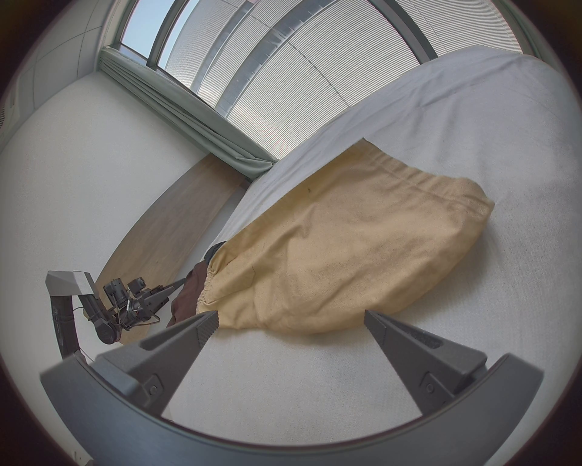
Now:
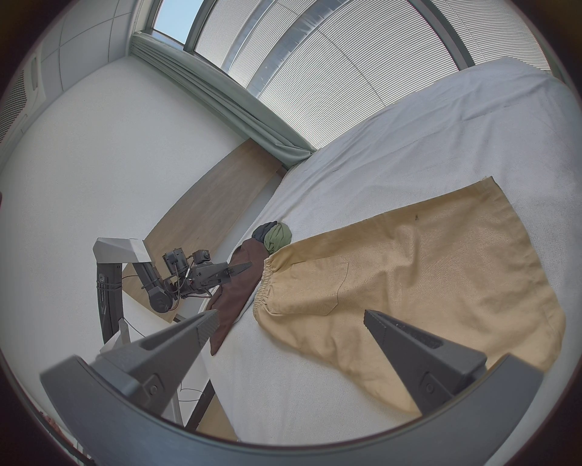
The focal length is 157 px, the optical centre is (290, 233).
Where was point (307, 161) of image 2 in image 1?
[268, 172]
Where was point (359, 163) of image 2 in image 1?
[308, 169]
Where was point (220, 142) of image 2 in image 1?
[180, 158]
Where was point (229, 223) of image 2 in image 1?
[190, 243]
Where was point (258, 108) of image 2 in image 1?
[217, 122]
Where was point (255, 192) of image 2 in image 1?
[216, 208]
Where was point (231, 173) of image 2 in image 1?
[191, 191]
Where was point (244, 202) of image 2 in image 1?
[205, 220]
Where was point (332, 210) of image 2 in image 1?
hidden
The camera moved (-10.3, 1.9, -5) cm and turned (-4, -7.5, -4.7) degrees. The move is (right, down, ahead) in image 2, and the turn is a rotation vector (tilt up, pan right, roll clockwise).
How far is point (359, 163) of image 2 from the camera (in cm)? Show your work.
Same point in image 1: (308, 169)
Lens distortion: too large to triangulate
Estimated depth ≈ 49.6 cm
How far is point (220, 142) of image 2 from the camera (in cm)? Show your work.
Same point in image 1: (180, 158)
Lens distortion: too large to triangulate
Estimated depth ≈ 113.2 cm
